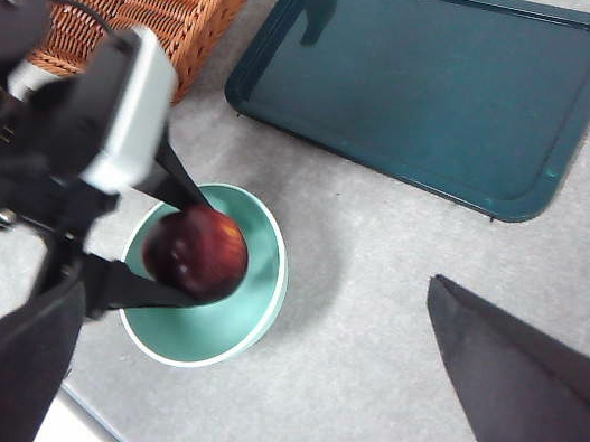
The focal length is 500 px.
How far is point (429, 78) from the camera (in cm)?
38.1
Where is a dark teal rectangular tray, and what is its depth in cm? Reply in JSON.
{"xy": [460, 92], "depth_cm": 36.7}
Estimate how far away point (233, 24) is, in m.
0.483
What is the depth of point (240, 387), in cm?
34.2
